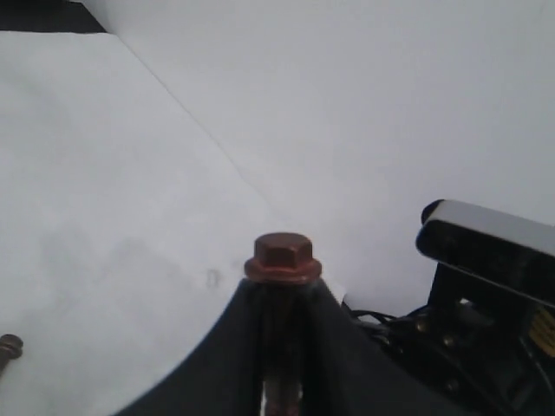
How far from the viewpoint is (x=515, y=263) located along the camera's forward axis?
7.52 inches

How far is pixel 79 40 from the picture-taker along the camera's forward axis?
2.043 ft

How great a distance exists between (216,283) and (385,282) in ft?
0.922

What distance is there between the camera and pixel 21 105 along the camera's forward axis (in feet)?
1.521

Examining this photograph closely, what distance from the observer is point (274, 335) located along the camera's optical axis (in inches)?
4.12

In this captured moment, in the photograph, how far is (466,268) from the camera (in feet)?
0.663

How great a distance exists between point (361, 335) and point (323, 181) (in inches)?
22.12

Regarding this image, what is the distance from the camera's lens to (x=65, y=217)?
41.5 cm

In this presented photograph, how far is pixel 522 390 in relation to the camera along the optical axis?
173mm

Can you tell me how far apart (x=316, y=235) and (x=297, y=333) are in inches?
22.61

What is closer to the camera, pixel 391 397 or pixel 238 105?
pixel 391 397

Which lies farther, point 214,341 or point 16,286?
point 16,286

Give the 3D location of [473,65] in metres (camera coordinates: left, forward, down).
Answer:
(-0.235, 0.518, -0.149)

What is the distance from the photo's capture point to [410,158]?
1.905 ft

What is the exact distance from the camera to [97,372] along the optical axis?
0.340 meters

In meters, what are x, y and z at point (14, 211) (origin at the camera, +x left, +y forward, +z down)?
(0.231, 0.378, 0.020)

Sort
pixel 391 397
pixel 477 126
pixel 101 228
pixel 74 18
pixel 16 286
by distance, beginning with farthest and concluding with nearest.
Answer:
pixel 74 18 → pixel 477 126 → pixel 101 228 → pixel 16 286 → pixel 391 397

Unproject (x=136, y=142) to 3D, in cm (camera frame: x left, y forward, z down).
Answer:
(18.8, 57.0, -6.2)

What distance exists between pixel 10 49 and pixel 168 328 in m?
0.373

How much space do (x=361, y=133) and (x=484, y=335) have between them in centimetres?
43.0

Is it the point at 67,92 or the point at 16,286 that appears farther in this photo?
the point at 67,92

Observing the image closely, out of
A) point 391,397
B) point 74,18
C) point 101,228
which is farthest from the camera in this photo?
point 74,18

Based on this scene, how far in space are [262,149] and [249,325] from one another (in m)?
0.583
